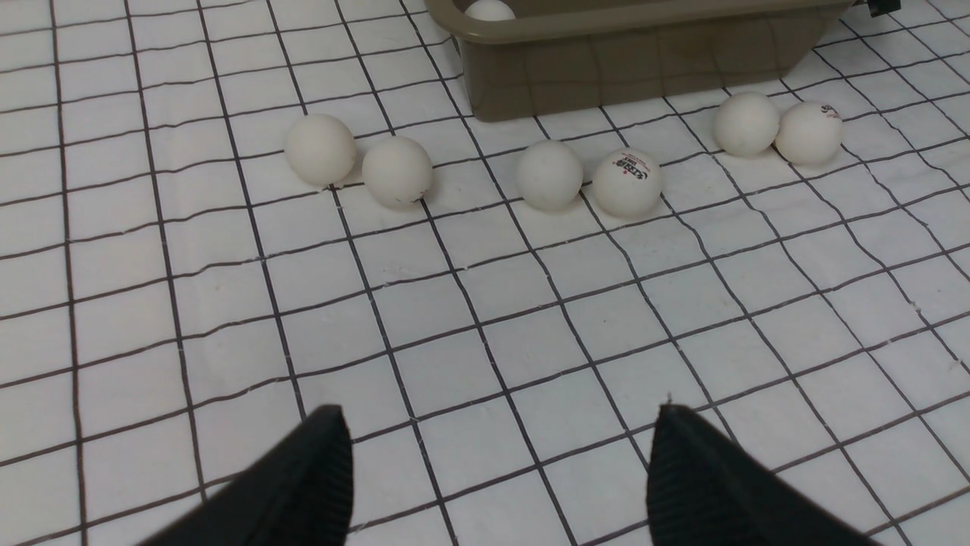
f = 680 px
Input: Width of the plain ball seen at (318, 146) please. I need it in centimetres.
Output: My estimate is 4.1 cm.
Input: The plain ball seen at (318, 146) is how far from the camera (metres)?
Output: Close to 0.392 m.
